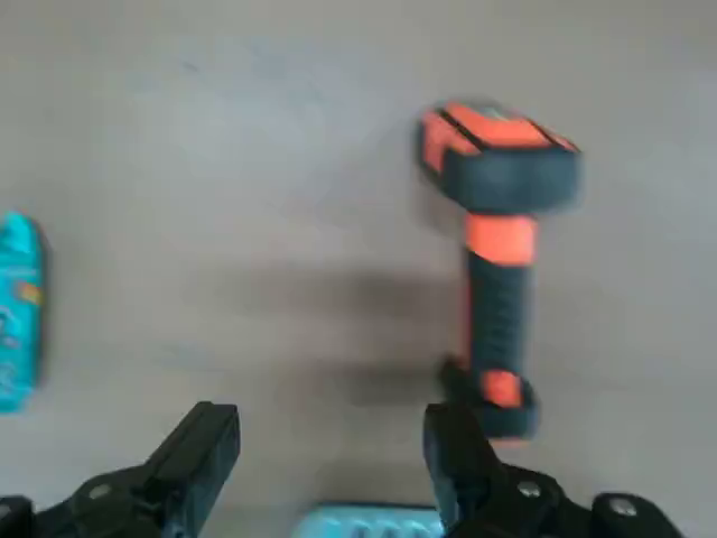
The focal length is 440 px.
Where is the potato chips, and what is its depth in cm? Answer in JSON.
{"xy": [18, 314], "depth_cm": 27.0}
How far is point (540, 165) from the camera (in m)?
0.20
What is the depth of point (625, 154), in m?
0.28
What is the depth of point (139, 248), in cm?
28.3
